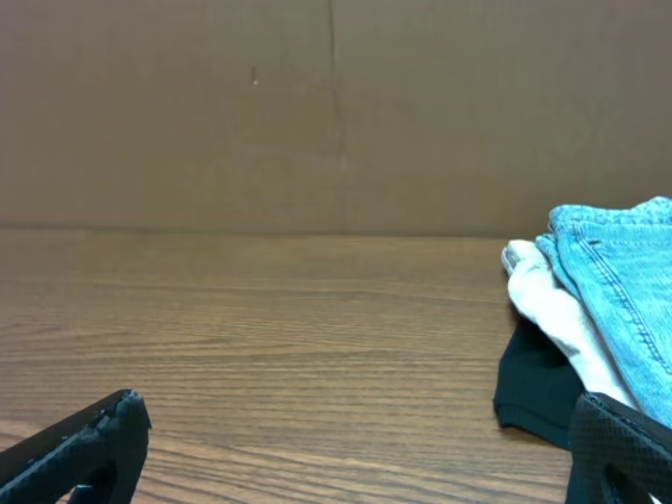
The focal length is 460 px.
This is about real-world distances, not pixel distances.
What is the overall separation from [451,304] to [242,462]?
258 mm

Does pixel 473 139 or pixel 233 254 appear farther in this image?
pixel 233 254

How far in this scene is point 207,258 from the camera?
2.013 ft

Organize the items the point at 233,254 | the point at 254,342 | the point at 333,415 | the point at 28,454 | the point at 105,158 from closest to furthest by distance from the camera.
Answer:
the point at 28,454 → the point at 333,415 → the point at 254,342 → the point at 233,254 → the point at 105,158

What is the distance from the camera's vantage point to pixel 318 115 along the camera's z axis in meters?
0.57

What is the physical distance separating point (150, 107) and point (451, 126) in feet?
1.29

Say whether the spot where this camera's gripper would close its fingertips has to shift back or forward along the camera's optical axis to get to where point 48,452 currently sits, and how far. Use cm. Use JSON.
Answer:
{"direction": "back", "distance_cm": 2.6}

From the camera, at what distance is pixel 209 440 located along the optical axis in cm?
33.3

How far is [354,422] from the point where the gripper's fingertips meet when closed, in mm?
258

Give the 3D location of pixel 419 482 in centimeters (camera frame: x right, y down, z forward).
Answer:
(5.3, 14.7, 28.7)

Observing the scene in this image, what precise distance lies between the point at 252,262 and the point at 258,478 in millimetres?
329

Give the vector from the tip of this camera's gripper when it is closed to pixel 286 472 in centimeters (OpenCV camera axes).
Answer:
(-3.7, 11.2, 20.8)

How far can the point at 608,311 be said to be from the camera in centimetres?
31.9

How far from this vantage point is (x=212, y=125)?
606 millimetres

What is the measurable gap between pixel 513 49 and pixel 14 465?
559 mm

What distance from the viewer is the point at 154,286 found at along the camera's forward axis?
554 millimetres

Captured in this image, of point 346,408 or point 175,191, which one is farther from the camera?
point 175,191

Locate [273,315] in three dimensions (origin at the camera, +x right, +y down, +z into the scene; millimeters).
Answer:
(-64, 66, 476)

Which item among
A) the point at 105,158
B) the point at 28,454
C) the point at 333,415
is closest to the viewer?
the point at 28,454

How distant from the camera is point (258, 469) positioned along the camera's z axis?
0.31 metres

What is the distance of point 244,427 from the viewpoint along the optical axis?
341mm

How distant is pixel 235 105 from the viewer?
23.08 inches

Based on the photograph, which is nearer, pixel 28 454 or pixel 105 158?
pixel 28 454

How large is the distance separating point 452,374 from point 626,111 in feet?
1.25

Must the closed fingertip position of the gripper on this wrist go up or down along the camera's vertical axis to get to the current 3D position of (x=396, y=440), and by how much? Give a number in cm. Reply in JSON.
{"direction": "down", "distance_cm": 9.8}

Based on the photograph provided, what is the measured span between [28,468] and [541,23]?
0.57m

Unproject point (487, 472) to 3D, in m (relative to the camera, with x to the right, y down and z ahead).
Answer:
(0.098, 0.143, 0.288)
